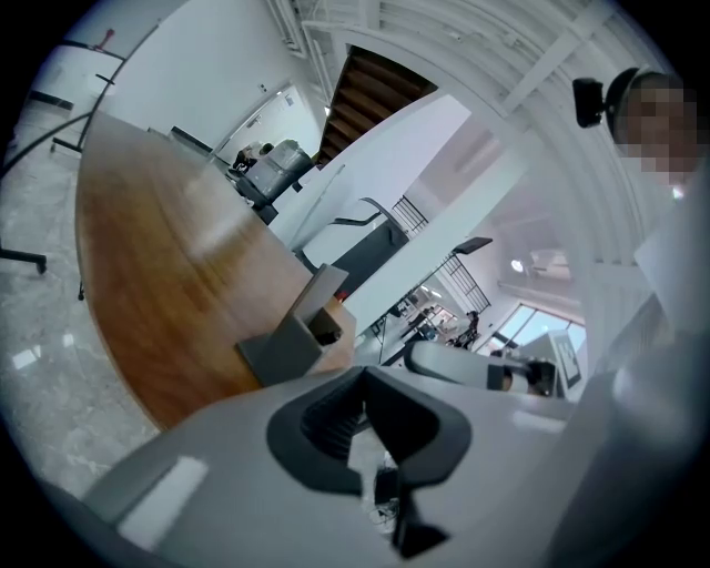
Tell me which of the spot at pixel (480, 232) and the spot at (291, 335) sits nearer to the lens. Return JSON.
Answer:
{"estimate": "spot at (291, 335)"}
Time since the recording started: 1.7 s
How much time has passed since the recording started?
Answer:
1.7 s
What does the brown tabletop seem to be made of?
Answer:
It seems to be made of wood, or something with a wood-like finish.
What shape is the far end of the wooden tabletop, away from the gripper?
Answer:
Gently curved
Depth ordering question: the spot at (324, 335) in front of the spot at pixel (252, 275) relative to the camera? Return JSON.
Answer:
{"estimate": true}
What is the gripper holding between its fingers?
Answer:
Nothing that can be clearly seen
